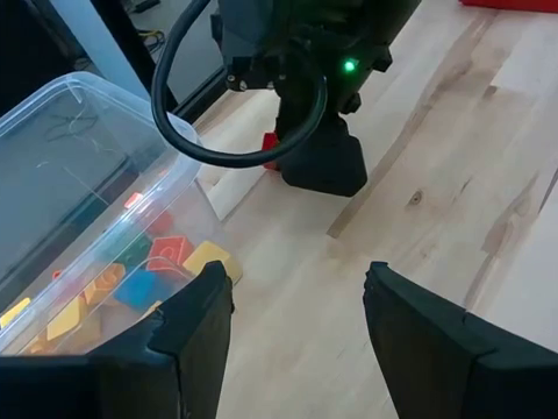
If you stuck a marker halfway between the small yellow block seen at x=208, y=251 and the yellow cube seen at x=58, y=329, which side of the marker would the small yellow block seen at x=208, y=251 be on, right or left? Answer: Right.
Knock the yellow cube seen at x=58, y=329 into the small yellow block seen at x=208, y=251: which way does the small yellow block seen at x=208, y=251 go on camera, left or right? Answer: Right.
